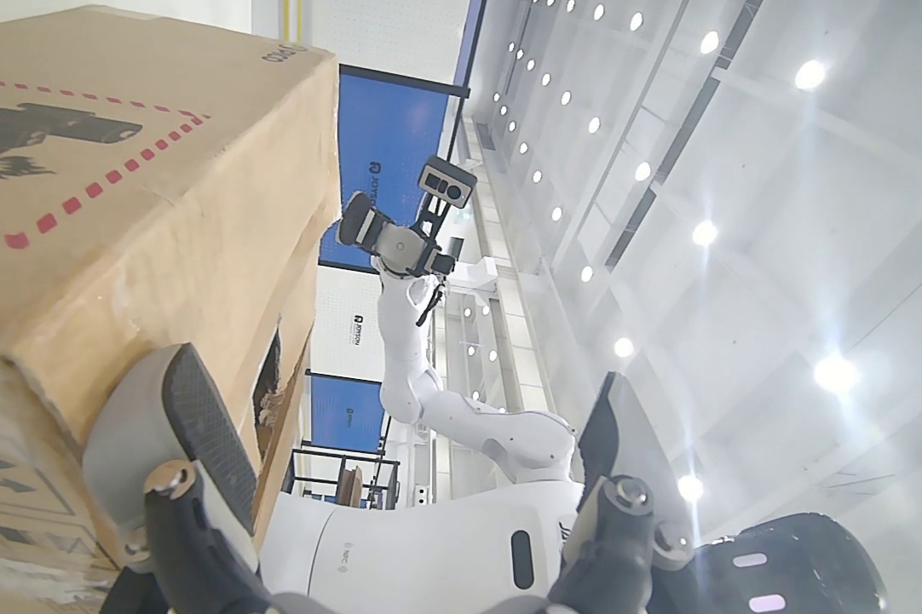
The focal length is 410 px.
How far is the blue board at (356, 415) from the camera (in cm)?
447.5
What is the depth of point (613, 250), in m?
5.463
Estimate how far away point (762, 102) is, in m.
3.742
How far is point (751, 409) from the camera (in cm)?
398.1
